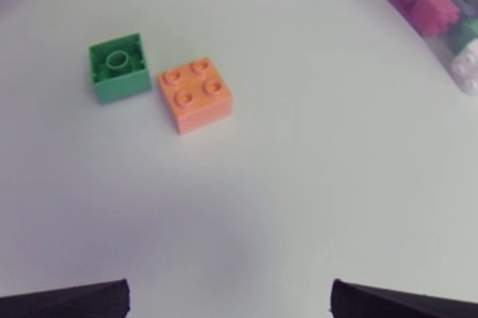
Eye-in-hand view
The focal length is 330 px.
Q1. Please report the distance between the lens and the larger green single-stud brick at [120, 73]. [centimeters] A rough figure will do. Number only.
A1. 17

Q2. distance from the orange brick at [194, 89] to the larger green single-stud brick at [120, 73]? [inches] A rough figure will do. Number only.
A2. 2

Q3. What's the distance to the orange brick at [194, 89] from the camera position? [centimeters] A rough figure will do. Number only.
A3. 17

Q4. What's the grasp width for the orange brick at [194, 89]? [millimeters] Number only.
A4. 33

